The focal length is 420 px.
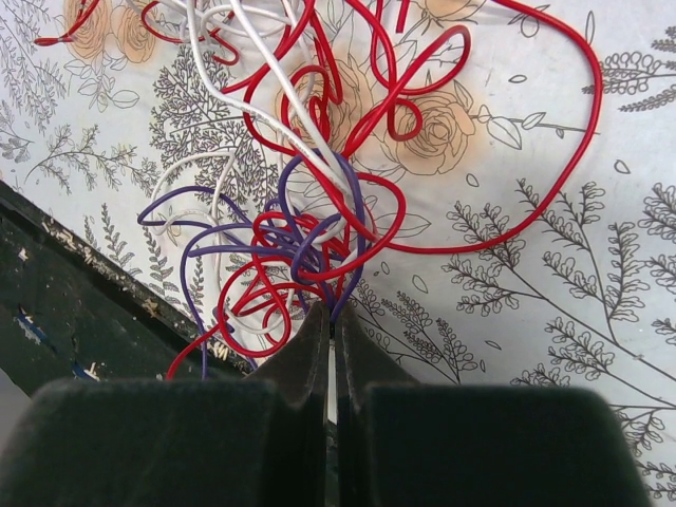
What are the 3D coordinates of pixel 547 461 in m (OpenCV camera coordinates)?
(0.016, 0.015, 0.031)

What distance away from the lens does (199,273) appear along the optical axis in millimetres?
189

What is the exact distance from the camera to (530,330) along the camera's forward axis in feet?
0.40

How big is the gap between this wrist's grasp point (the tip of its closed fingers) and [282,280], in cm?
2.8

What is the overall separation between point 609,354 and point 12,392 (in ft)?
1.27

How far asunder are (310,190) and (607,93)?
9.5 centimetres

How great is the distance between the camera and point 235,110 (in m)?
0.17

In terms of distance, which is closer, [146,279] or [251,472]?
[251,472]

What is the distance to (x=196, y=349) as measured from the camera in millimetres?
216

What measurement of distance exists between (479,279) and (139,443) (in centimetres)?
11.3

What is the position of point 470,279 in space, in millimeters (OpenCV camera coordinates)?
(41, 7, 129)

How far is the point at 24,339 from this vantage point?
0.29 metres

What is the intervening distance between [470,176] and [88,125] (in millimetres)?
199

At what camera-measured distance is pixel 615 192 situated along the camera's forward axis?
10.7cm

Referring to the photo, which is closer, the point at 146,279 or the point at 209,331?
the point at 209,331

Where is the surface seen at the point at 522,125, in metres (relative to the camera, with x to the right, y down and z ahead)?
(0.051, -0.037, 0.115)

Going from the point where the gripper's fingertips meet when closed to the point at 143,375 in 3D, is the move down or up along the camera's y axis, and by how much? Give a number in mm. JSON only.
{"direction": "down", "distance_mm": 47}

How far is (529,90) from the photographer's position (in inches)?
4.45

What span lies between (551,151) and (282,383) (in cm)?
9.4

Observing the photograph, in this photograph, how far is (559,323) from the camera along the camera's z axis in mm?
118

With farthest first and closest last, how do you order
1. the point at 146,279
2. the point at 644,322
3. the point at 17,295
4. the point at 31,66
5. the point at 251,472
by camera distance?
the point at 17,295
the point at 31,66
the point at 146,279
the point at 644,322
the point at 251,472

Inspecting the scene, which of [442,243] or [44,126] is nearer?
[442,243]

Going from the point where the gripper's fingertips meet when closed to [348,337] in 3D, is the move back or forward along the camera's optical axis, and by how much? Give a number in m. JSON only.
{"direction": "back", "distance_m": 0.043}

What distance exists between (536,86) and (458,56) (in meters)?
0.02

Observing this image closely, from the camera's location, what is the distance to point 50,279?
0.886ft

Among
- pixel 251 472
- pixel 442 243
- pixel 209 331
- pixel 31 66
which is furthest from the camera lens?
pixel 31 66

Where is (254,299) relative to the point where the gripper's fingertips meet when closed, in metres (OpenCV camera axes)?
(-0.033, -0.002, 0.021)
